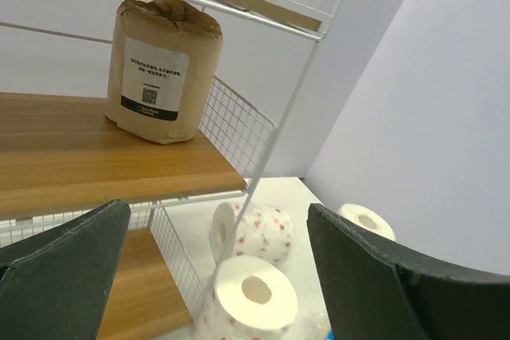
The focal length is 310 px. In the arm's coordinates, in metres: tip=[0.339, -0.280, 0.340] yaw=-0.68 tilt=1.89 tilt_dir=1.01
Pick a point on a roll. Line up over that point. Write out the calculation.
Roll: at (250, 300)
Going straight down, the gripper lands at: (178, 302)
Gap right in the picture ≈ 0.105 m
Gap up in the picture ≈ 0.120 m
Picture right, in the arm's axes = (cos(yaw), sin(yaw)) = (cos(-0.68), sin(-0.68)) = (0.778, -0.629)
Picture up, in the arm's axes = (-sin(yaw), cos(yaw)) = (0.629, 0.778)
Move = gap right × picture right + gap up × picture up = 0.105 × (0.778, -0.629) + 0.120 × (0.629, 0.778) = (0.157, 0.027) m
New position = tip + move = (0.339, -0.280) + (0.157, 0.027) = (0.496, -0.253) m
Length of the move = √(0.157² + 0.027²) = 0.159 m
Lined up to begin with (within 0.02 m)? 0.159 ≥ 0.02, so no
